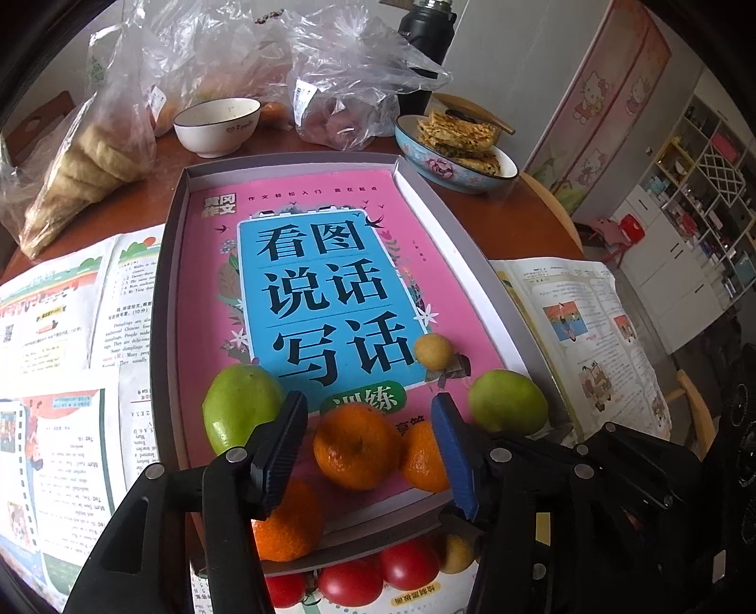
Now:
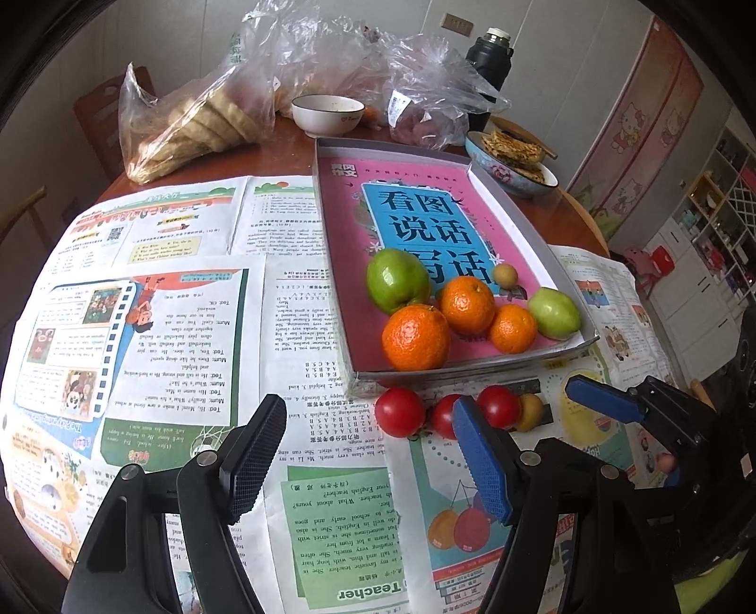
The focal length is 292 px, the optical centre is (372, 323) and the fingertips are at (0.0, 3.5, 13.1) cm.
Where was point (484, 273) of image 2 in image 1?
[403, 347]
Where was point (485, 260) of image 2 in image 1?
[406, 322]
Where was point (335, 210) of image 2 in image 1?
[192, 281]
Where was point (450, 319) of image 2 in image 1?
[327, 475]
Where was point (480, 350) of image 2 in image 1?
[387, 492]
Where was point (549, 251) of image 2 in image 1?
[504, 288]
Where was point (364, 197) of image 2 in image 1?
[236, 247]
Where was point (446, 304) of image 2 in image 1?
[321, 454]
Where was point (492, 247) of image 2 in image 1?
[419, 295]
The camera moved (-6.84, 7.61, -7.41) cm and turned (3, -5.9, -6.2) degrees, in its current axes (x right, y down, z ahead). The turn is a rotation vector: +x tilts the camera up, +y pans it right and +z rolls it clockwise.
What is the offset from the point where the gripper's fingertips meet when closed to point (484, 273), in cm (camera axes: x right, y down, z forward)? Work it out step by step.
In image 1: (403, 347)
Lens distortion: small
With the camera's turn undone = (403, 347) rotated by (-3, 5.9, 6.2) degrees = (430, 368)
Shift in y = 368 − 273 = 95 px
Pixels from centre = 368 − 323 = 45 px
Depth = (focal length × move down − pixels from centre × move ahead) / shift = (292 × 7.61 − 45 × (-7.41)) / 95 = (2222.12 − (-333.45)) / 95 = 2555.57 / 95 = 26.9 cm
Right of the camera ≈ 11.0 cm
Down from the camera ≈ -4.9 cm
Offset = (right, down, depth) − fingertips = (11.0, -4.9, 26.9) − (0.0, 3.5, 13.1) = (11.0, -8.4, 13.8) cm
Between the fingers? no
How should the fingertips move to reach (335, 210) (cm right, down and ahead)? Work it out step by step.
In image 1: (192, 281)
Lens distortion: too large to triangulate
Depth by eye ≈ 26.4 cm
Right of the camera ≈ -3.6 cm
Down from the camera ≈ -10.8 cm
Offset = (right, down, depth) − fingertips = (-3.6, -10.8, 26.4) − (0.0, 3.5, 13.1) = (-3.6, -14.3, 13.3) cm
Between the fingers? no
